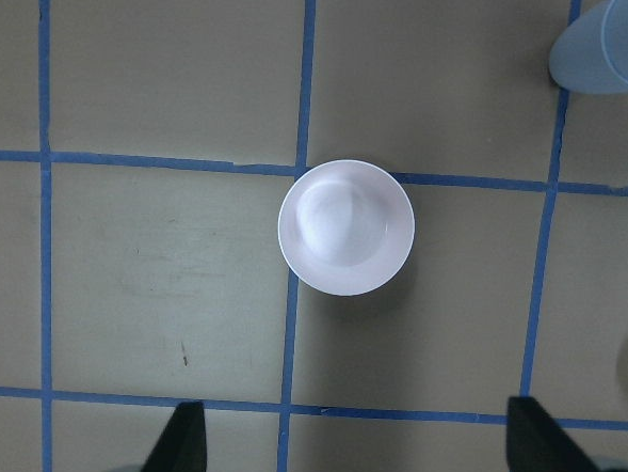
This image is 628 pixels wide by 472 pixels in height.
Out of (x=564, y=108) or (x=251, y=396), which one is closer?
(x=564, y=108)

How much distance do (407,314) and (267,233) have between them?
0.161 meters

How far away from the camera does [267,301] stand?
19.30 inches

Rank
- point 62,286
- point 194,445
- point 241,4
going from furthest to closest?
point 62,286 > point 241,4 > point 194,445

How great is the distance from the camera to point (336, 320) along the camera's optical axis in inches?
19.41

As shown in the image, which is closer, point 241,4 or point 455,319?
point 241,4

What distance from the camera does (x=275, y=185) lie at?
474 millimetres

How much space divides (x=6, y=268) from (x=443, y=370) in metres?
0.444

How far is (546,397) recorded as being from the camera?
50.5cm

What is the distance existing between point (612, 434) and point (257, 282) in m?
0.399

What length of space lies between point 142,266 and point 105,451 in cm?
20.1

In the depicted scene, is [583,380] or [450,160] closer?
[450,160]

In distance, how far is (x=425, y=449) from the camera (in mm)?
513

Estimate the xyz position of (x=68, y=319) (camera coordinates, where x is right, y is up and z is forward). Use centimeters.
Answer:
(-24.4, -8.3, 49.2)

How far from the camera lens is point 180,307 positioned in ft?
1.610

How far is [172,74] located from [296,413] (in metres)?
0.354

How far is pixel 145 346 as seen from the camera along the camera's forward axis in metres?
0.496

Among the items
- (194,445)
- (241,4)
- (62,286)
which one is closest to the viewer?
(194,445)

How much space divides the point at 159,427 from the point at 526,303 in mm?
392

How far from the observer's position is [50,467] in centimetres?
51.5

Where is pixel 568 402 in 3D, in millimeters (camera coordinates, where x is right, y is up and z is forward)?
(261, -170, 506)

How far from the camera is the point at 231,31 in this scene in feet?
1.487

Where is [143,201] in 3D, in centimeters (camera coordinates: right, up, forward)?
(-16.4, 3.3, 47.6)
